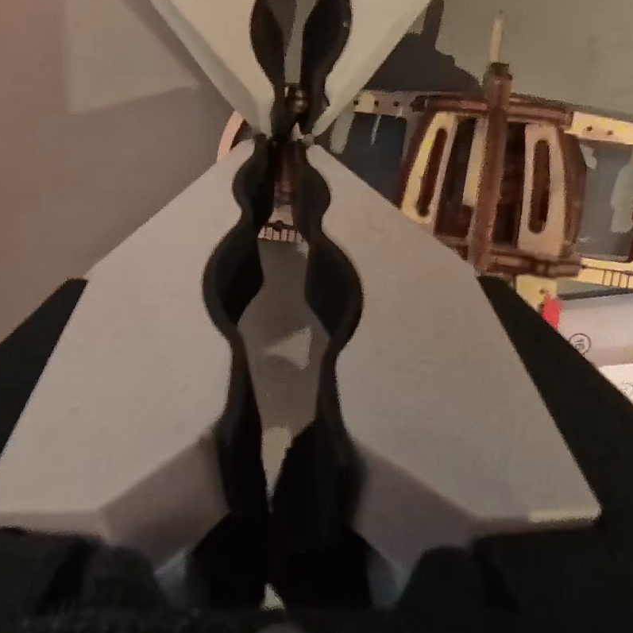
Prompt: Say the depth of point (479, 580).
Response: 64 mm

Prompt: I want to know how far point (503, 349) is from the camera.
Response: 86 mm

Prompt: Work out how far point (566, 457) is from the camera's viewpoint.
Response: 74 mm

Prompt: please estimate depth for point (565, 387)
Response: 82 mm

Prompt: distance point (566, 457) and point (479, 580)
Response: 18 mm

